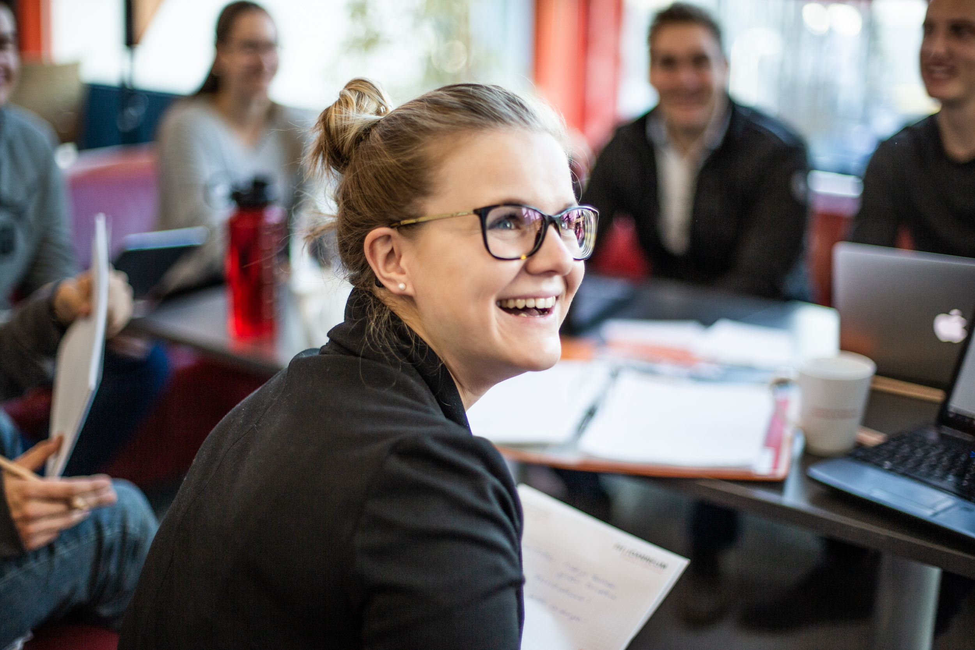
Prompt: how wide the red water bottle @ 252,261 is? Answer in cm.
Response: That'd be about 6 centimetres.

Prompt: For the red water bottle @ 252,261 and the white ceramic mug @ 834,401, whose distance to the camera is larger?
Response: The red water bottle is further away.

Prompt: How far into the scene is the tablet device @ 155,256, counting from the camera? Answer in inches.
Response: About 65 inches from the camera.

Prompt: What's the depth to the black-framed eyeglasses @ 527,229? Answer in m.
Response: Looks like 0.96 metres.

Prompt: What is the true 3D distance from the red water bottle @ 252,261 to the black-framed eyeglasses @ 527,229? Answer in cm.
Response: Straight line: 70 centimetres.

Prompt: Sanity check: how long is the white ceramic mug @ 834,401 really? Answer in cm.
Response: Around 10 centimetres, longest side.

